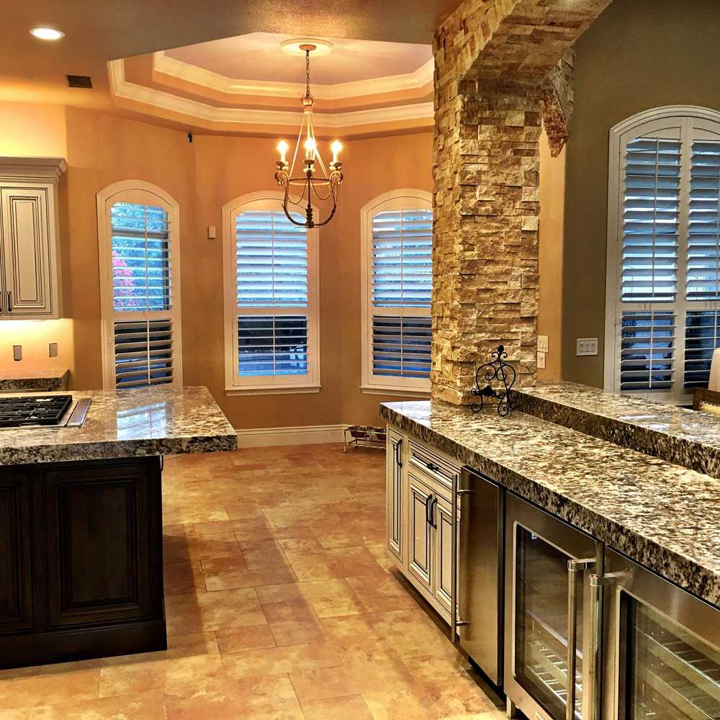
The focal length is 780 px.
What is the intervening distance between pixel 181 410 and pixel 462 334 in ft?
4.77

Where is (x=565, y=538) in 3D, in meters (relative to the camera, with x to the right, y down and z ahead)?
(0.60, 0.52, 2.26)

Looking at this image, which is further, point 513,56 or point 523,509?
point 513,56

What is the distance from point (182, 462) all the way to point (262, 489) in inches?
47.6

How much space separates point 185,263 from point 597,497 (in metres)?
5.47

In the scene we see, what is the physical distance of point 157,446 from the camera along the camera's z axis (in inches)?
121

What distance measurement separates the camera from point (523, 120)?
3957 mm

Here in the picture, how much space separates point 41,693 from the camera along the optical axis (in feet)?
9.77

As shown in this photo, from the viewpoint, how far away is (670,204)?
4883mm

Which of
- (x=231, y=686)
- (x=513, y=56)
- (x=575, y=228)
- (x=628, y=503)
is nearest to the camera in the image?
(x=628, y=503)

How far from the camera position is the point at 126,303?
21.6ft

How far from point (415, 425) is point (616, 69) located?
8.95 feet

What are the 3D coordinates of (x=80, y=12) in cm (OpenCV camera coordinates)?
(-147, -183, 409)

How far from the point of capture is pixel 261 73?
6.47m

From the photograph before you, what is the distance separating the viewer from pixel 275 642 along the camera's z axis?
11.2 ft

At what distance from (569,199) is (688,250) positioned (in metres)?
0.89

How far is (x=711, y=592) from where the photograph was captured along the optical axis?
1649 mm

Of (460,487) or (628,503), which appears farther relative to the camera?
(460,487)

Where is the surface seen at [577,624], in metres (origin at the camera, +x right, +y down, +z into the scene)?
(0.62, 0.75, 2.21)

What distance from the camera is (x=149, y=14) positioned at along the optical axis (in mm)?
4070

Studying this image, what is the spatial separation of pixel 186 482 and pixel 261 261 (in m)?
2.23

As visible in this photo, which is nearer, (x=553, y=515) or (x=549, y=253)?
(x=553, y=515)

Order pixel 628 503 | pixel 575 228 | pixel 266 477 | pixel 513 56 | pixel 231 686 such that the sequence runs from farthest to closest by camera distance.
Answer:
pixel 266 477 → pixel 575 228 → pixel 513 56 → pixel 231 686 → pixel 628 503
